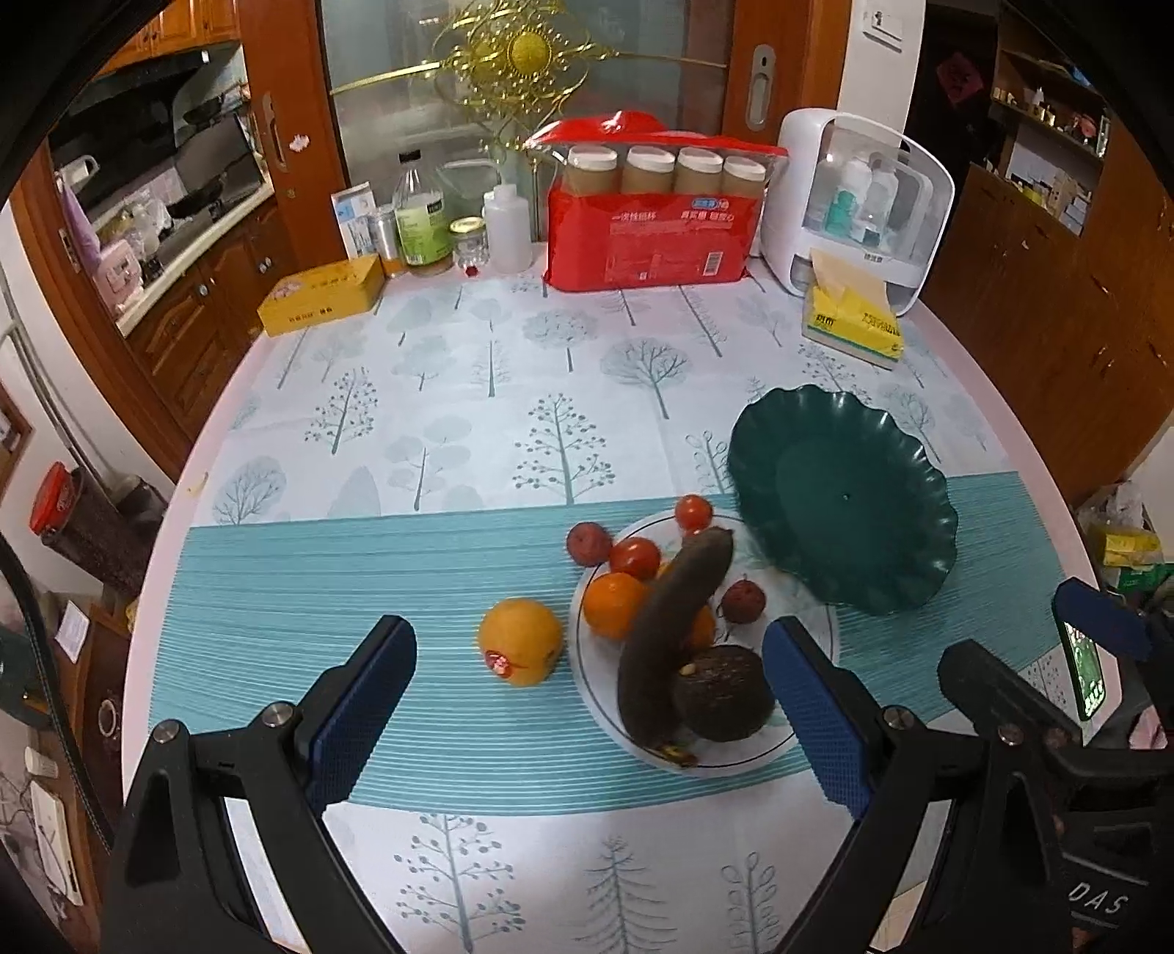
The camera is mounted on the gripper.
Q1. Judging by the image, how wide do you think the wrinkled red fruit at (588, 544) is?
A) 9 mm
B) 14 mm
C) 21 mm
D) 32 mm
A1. D

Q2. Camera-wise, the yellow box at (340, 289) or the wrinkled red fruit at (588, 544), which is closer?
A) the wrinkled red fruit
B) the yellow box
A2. A

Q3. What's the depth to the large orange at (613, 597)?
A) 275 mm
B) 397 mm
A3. A

